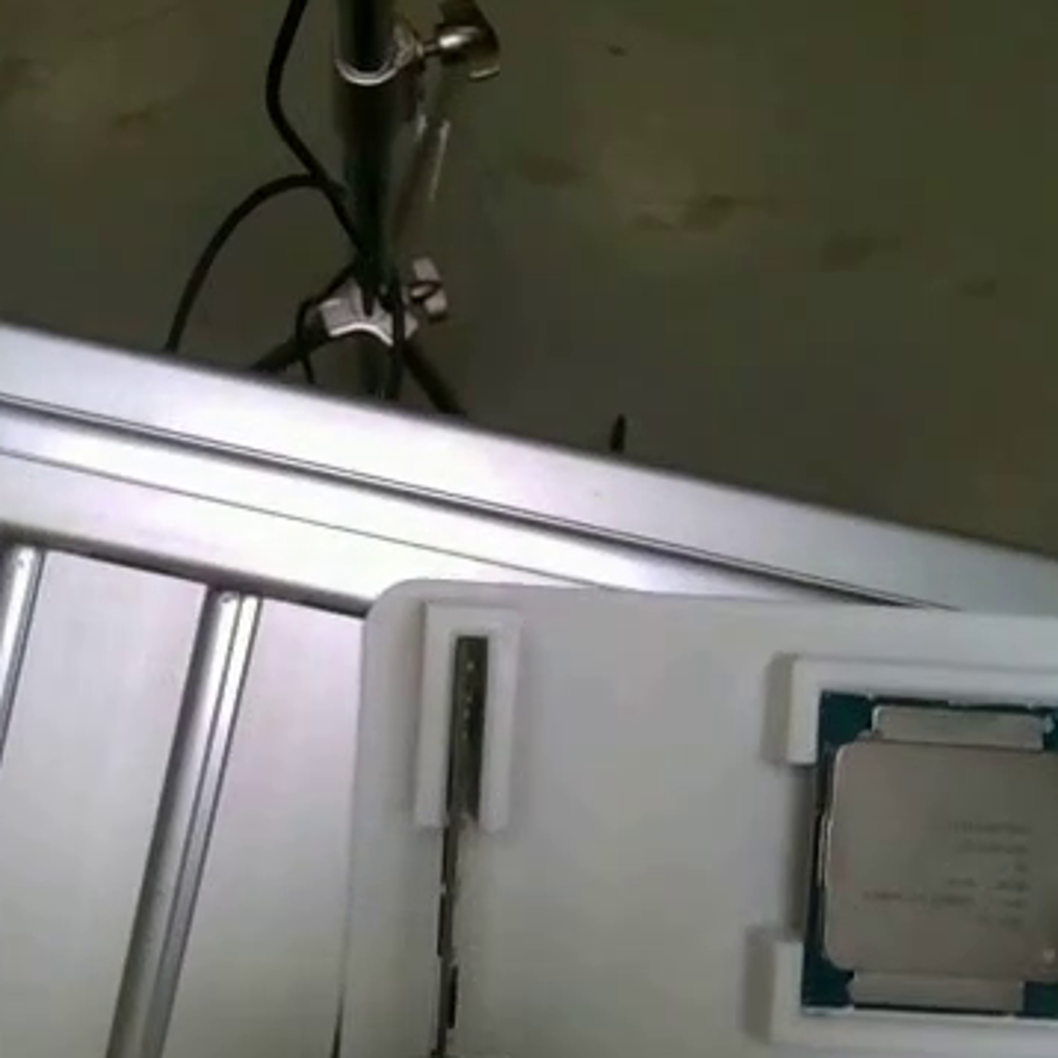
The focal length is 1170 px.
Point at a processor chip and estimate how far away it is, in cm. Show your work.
Pixel: (950, 805)
Opposite edges: (937, 1009), (957, 705)
Apparent span = √((957 − 937)² + (1009 − 705)²) = 305 px
Actual span ≈ 5.0 cm
Distance from the camera = focal length × actual span ÷ apparent span = 1170 × 5.0 ÷ 305 = 19.2 cm
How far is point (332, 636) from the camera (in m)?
0.209
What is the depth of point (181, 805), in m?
0.208
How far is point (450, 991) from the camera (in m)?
0.198
